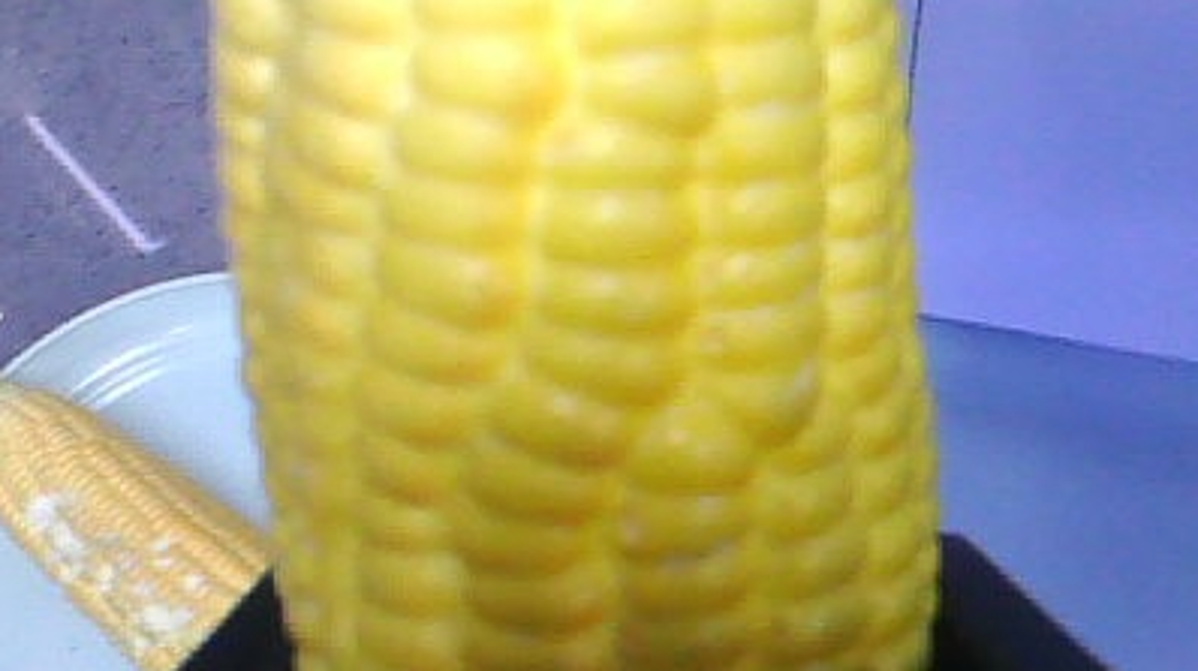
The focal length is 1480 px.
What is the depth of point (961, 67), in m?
0.965
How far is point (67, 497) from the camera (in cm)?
43.7
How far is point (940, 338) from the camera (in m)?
1.388
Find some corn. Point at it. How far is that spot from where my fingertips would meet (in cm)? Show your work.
Where the fingertips would meet: pixel (623, 656), depth ≈ 12.0 cm
Corn: pixel (561, 85), depth ≈ 7.9 cm
Forward = object depth - fingertip depth = 7.9 - 12.0 = -4.1 cm
Right of the fingertips ≈ -0.3 cm
Down from the fingertips ≈ -4.1 cm
Straight-line distance = sqrt(forward^2 + right^2 + down^2) = sqrt((-4.1)^2 + (-0.3)^2 + (-4.1)^2) = 5.8 cm
